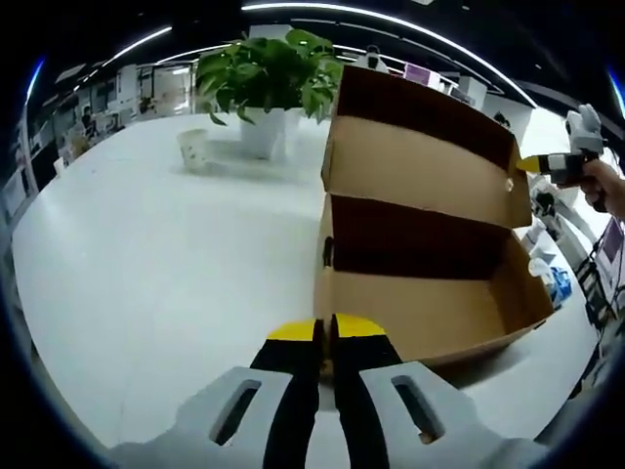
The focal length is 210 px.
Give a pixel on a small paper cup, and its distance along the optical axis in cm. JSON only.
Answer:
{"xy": [194, 148], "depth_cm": 35.9}

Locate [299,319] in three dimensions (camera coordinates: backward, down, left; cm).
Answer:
(-19.2, 9.4, 2.2)

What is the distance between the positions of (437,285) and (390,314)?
0.271ft

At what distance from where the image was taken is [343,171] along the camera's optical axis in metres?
0.216

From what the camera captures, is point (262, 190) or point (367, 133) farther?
point (262, 190)

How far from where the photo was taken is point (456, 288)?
225 mm

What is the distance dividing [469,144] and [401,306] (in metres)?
0.246

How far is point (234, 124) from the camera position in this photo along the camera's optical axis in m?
0.707

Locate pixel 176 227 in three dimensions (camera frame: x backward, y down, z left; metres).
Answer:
(-0.258, 0.002, 0.219)

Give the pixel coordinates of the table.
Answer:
(146,284)

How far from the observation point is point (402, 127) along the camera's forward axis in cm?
23.1

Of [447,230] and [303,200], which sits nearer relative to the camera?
[447,230]

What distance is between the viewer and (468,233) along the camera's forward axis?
0.647 feet

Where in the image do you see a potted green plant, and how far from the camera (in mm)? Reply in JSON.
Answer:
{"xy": [269, 73], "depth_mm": 308}

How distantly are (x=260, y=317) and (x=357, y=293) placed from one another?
4.13 inches

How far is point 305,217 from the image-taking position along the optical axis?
1.040ft

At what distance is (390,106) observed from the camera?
21.9 cm

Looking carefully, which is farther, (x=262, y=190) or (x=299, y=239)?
(x=262, y=190)

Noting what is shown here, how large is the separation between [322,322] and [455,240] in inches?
7.45

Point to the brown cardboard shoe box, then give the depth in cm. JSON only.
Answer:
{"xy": [430, 313], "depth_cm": 19.6}

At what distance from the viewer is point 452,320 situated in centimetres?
18.8
